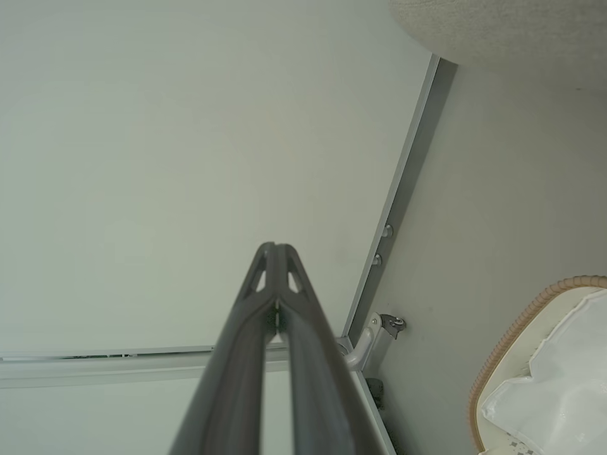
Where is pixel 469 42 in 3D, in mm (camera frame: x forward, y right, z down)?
(275, 140, -158)

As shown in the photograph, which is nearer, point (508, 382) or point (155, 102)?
point (508, 382)

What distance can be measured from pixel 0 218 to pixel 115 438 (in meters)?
0.570

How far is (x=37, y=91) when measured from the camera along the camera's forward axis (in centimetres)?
47.5

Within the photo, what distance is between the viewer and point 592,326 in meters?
0.353

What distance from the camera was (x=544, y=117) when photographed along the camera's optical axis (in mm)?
527

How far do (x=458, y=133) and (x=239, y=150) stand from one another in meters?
0.454

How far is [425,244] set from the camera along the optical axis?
0.778 m

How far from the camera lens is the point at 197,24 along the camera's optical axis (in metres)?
0.489

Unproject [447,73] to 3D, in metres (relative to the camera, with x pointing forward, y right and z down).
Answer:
(0.679, 0.300, -0.323)

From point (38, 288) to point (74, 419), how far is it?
337mm

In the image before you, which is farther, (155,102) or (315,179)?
(315,179)

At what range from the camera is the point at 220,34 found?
50.6 cm

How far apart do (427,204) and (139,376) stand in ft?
2.883

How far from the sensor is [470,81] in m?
0.644

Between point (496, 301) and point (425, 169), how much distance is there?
33.0 cm

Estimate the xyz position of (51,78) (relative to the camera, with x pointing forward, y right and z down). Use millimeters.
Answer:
(472, -430, -258)

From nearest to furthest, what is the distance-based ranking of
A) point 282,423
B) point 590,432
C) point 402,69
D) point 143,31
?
point 590,432
point 143,31
point 402,69
point 282,423

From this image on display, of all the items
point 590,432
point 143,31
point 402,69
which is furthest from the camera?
point 402,69

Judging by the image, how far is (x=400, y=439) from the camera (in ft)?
2.770

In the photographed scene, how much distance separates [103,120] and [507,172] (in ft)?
2.412

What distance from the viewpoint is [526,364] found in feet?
1.320

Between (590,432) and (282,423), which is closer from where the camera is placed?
(590,432)
